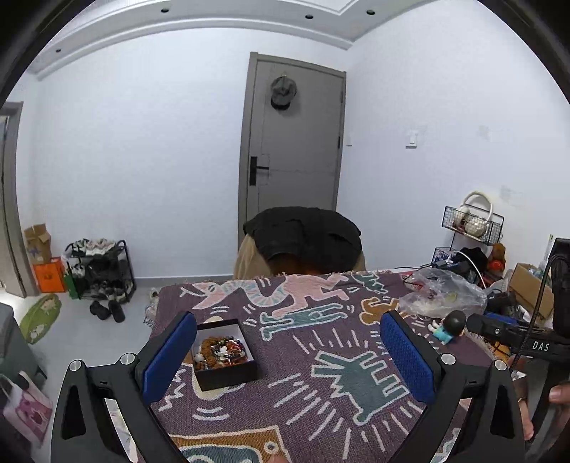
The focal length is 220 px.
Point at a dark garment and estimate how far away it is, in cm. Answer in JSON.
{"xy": [306, 239], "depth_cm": 87.1}
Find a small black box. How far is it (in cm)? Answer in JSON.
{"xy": [224, 356], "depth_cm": 34.0}
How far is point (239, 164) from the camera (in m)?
1.63
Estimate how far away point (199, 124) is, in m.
1.41
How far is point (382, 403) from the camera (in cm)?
28.4
